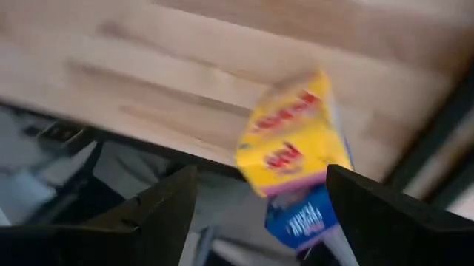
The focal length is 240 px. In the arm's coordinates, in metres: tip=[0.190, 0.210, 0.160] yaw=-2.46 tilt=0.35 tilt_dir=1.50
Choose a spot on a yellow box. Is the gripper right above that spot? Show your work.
Yellow box: pixel (292, 133)
Going straight down, the gripper lands at: (293, 60)
Gap right in the image ≈ 0.010 m
Gap up in the image ≈ -0.010 m
Image right, in the arm's axes = (cos(yaw), sin(yaw)) = (cos(-2.46), sin(-2.46)) = (-0.777, -0.630)
Image up, in the arm's axes = (-sin(yaw), cos(yaw)) = (0.630, -0.777)
Move = gap right · image right + gap up · image up = 0.010 · (-0.777, -0.630) + (-0.010) · (0.630, -0.777) = (-0.014, 0.001) m
Target = tip + move = (0.190, 0.210) + (-0.014, 0.001) = (0.176, 0.211) m
Length of the move = √((-0.014)² + 0.001²) = 0.014 m
Lined up (within 0.02 m)? 0.014 < 0.02, so yes
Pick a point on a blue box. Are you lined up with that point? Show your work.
Blue box: pixel (307, 221)
Going straight down, the gripper lands at: (293, 60)
Gap right in the image ≈ 0.030 m
Gap up in the image ≈ -0.079 m
Image right, in the arm's axes = (cos(yaw), sin(yaw)) = (cos(-2.46), sin(-2.46)) = (-0.777, -0.630)
Image up, in the arm's axes = (-sin(yaw), cos(yaw)) = (0.630, -0.777)
Move = gap right · image right + gap up · image up = 0.030 · (-0.777, -0.630) + (-0.079) · (0.630, -0.777) = (-0.073, 0.042) m
Target = tip + move = (0.190, 0.210) + (-0.073, 0.042) = (0.117, 0.252) m
Length of the move = √((-0.073)² + 0.042²) = 0.084 m
Lined up (within 0.02 m)? 0.084 ≥ 0.02, so no
